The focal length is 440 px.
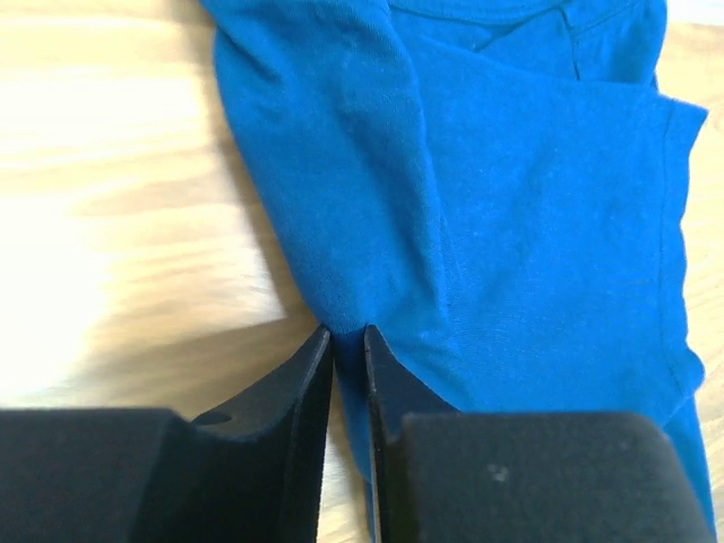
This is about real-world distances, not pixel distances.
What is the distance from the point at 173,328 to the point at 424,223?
0.302ft

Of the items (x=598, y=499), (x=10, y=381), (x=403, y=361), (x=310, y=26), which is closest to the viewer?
(x=598, y=499)

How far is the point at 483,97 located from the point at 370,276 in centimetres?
9.2

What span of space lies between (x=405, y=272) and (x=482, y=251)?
41 mm

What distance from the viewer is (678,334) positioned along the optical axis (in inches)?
9.78

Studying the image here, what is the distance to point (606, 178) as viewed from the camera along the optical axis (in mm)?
222

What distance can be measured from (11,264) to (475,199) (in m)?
0.158

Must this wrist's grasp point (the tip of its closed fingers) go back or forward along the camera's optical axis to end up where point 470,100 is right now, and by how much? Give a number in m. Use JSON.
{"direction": "forward", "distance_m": 0.031}

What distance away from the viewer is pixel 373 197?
15.8 centimetres

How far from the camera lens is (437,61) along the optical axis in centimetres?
17.2

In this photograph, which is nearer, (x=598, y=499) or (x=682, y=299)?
(x=598, y=499)

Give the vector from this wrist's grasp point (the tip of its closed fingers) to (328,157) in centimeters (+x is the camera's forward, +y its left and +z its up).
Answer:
(0.1, 0.6, 5.9)

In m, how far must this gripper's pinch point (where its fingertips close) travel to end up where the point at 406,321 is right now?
0.025

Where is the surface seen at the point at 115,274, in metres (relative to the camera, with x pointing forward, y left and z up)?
(0.129, 0.073, 0.001)

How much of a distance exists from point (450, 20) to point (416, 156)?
6.4 centimetres

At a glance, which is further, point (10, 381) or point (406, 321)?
point (406, 321)

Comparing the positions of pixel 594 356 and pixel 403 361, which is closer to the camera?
pixel 403 361

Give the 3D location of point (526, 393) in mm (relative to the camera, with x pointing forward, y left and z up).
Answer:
(196, -72, -52)

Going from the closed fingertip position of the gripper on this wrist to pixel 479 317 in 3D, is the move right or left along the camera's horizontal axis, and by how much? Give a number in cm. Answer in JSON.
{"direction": "right", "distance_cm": 5.3}

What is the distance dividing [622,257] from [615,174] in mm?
43

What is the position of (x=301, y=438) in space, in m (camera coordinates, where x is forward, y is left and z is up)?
(0.081, 0.012, -0.029)

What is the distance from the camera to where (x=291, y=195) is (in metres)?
0.145

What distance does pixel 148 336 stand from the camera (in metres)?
0.134

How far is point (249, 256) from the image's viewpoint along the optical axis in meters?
0.147

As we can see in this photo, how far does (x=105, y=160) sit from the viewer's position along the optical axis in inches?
5.01

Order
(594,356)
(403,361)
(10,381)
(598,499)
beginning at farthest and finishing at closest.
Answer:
(594,356) > (403,361) > (10,381) > (598,499)

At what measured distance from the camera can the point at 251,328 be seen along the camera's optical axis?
0.148 meters
